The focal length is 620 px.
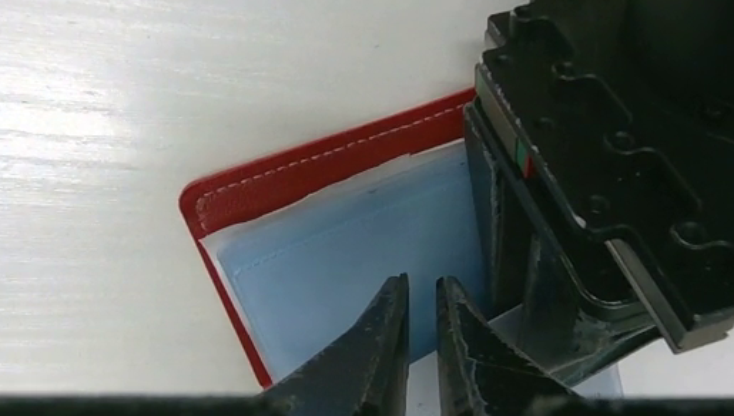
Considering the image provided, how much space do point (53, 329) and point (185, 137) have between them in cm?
5.7

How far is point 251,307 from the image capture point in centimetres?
15.4

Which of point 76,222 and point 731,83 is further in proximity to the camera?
point 76,222

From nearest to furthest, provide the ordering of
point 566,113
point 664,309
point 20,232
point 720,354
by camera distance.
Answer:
1. point 664,309
2. point 566,113
3. point 20,232
4. point 720,354

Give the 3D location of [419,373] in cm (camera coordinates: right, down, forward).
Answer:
(1.5, 4.7, 17.2)

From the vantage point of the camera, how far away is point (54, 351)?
0.513 ft

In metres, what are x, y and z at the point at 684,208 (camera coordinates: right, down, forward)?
(0.048, 0.000, 0.089)

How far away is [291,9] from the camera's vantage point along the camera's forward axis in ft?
0.472

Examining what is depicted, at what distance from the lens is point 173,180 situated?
150 millimetres

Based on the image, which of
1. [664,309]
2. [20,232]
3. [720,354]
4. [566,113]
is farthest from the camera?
[720,354]

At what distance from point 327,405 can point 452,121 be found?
0.100 meters

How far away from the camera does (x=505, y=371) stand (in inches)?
3.38

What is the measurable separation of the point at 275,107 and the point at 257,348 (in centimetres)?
6.1

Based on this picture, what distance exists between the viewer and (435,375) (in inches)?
6.82

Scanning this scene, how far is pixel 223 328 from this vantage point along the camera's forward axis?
164mm

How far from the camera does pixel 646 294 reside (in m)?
0.088

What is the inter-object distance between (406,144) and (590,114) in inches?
2.34

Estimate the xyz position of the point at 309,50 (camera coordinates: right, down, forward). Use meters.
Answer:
(-0.013, -0.037, 0.148)

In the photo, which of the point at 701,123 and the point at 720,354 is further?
the point at 720,354

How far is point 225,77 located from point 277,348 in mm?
68

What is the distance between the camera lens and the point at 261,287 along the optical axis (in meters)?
0.154

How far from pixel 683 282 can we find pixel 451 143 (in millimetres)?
83

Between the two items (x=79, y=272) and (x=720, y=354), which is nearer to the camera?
(x=79, y=272)
